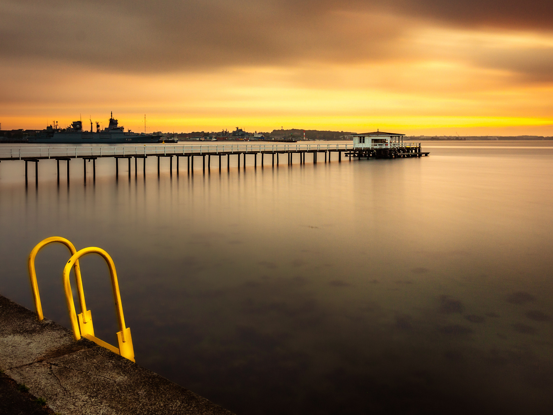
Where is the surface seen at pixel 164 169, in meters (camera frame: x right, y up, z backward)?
(-13.04, 4.46, -54.92)

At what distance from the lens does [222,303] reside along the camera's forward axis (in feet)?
32.9

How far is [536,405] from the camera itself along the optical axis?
6.63 metres

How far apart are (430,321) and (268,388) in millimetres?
3933

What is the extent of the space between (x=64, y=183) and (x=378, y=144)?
51146 mm

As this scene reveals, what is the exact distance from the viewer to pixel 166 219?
66.7 feet

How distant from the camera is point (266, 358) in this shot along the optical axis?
7.59m

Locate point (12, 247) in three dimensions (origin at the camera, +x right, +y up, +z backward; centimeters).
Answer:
(-859, -129, -1493)

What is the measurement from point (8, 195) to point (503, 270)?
87.1 feet

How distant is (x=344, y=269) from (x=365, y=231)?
6149 mm

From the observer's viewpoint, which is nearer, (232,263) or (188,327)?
(188,327)

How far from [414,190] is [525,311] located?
1016 inches

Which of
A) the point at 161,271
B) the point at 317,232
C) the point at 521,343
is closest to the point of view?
the point at 521,343

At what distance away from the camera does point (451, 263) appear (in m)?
13.8

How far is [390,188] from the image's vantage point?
3541cm

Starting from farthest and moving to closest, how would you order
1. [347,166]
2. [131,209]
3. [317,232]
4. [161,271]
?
[347,166] > [131,209] > [317,232] > [161,271]

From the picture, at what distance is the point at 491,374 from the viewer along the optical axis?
289 inches

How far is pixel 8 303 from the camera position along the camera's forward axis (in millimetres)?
6295

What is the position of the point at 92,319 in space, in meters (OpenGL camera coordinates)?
(-3.54, -2.17, -8.97)

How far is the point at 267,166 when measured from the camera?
57203 millimetres

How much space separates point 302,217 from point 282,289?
10812 millimetres

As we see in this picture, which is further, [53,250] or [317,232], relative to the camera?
[317,232]
